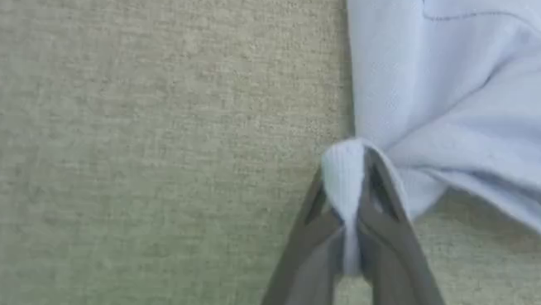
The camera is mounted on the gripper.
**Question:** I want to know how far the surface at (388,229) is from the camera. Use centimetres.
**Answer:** about 7.8 centimetres

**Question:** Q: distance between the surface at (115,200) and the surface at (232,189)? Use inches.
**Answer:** about 1.2 inches

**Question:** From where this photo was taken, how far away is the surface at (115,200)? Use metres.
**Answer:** about 0.115 metres

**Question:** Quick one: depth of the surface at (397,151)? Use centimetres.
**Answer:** about 11.9 centimetres

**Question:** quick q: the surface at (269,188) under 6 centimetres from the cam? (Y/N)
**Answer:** N

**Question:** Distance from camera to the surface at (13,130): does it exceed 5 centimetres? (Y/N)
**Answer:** Y

